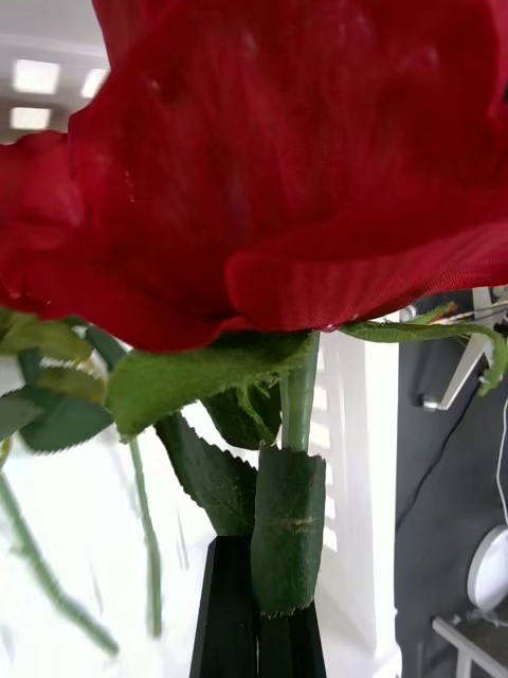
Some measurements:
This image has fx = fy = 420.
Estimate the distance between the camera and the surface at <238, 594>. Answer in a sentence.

That's 8.2 cm.

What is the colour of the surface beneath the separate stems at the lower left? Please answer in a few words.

A bright white surface.

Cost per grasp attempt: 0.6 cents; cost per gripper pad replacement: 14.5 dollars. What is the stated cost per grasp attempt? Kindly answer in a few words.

0.6 cents

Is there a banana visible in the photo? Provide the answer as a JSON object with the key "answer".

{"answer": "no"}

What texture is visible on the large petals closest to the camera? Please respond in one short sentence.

The petals have a fine, fabric-like weave with slight creases.

